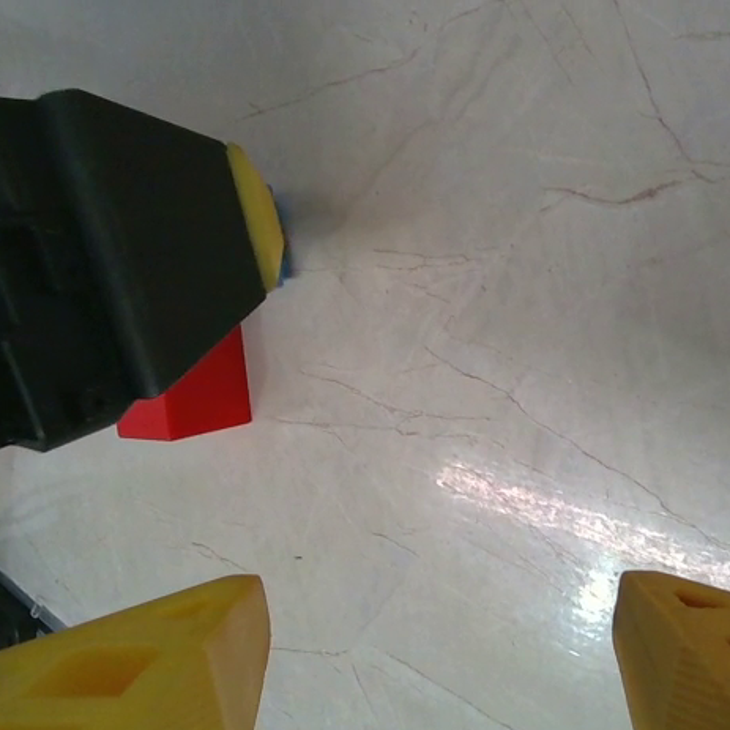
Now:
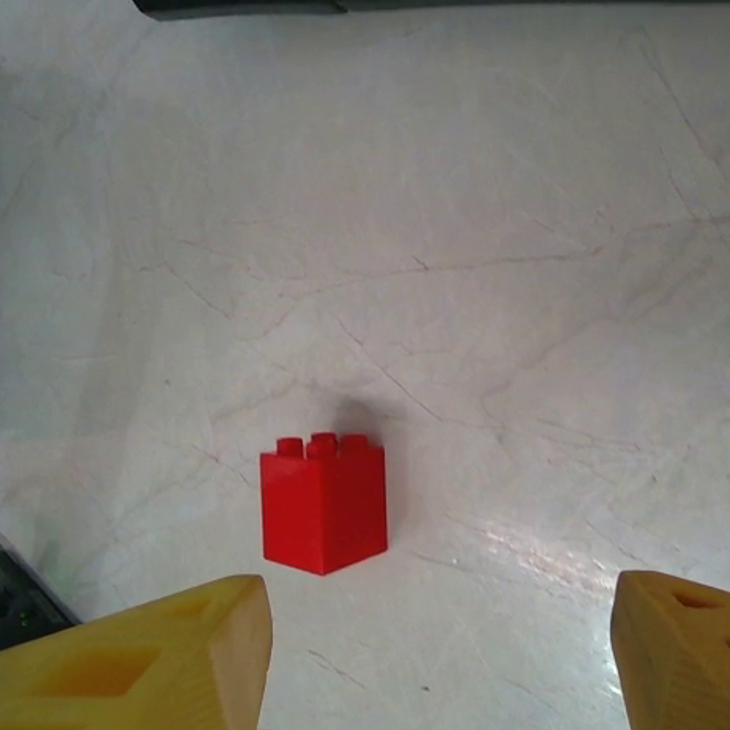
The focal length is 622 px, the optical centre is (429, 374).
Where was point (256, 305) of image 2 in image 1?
hidden
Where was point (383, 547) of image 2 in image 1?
[247, 420]
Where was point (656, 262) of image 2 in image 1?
[468, 54]
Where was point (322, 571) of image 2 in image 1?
[169, 435]
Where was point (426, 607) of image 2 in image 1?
[291, 473]
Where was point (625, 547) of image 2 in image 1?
[463, 368]
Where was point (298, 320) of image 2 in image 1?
hidden
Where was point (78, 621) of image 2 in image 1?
out of view
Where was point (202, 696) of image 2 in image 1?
on the gripper
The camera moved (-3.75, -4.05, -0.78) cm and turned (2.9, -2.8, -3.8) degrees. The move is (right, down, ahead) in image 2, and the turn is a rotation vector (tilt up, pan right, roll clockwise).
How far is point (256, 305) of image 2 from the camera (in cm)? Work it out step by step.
In image 1: hidden, so can't triangulate
Estimated depth ~ 26.7 cm
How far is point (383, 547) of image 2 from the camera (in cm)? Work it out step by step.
In image 1: (247, 420)
Lens distortion: small
With the camera's turn undone = (247, 420) rotated by (-2.9, 2.8, 3.8) degrees = (275, 440)
Parallax in x = 275 - 383 = -108 px
Pixels from centre = 275 - 429 = -154 px
Depth = (focal length * move right - pixels from centre * move ahead) / parallax = (622 * (-3.75) - (-154) * (-0.78)) / (-108) = (-2332.5 - 120.12) / (-108) = -2452.62 / (-108) = 22.7 cm
